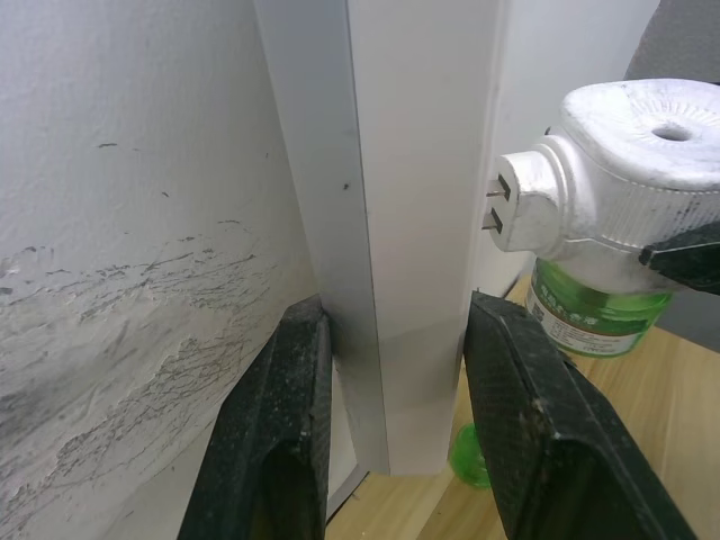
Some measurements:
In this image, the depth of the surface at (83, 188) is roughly 3 inches.
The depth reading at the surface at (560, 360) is 3 inches.
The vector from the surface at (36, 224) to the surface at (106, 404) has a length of 2 inches.
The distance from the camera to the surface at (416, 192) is 3 inches.
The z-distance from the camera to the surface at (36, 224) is 3 inches.
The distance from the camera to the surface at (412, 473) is 5 inches.
